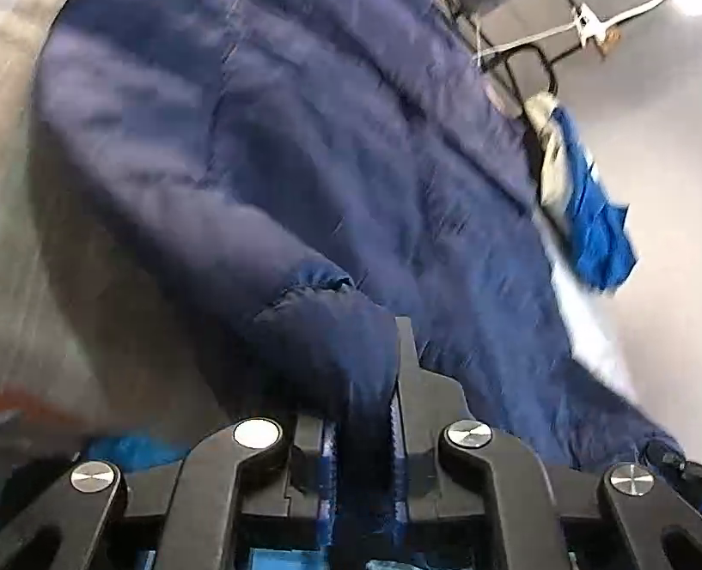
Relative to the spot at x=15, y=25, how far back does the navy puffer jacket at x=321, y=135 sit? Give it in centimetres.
12.6 cm

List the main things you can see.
navy padded jacket, black gripper, hanging blue and cream fabric, white cable

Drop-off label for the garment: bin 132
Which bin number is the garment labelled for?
bin 132

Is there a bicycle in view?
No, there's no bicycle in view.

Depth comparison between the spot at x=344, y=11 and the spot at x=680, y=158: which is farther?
the spot at x=680, y=158

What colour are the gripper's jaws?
The gripper's jaws are black.

